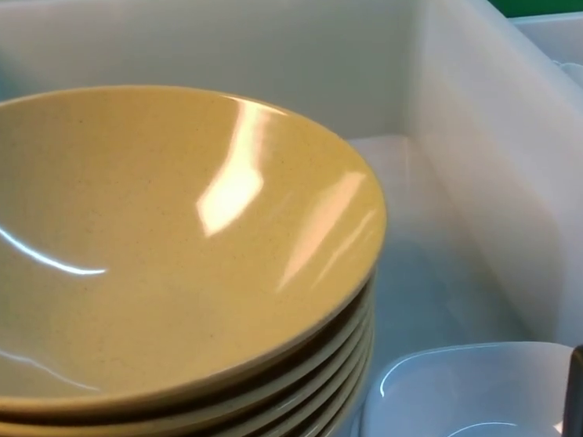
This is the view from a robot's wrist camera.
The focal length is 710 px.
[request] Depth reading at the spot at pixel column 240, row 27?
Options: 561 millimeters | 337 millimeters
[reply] 561 millimeters
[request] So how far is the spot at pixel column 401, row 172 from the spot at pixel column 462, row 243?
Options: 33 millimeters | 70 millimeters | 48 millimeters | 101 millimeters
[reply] 101 millimeters
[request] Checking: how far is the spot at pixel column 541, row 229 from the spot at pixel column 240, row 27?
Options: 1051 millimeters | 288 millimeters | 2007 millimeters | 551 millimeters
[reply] 288 millimeters
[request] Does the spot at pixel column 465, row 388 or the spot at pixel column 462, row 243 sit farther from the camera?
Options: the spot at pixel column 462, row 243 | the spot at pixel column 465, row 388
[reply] the spot at pixel column 462, row 243
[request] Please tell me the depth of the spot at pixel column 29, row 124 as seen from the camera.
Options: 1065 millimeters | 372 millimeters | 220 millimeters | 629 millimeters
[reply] 372 millimeters
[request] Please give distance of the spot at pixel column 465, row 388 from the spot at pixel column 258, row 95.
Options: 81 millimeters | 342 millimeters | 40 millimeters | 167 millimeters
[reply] 342 millimeters
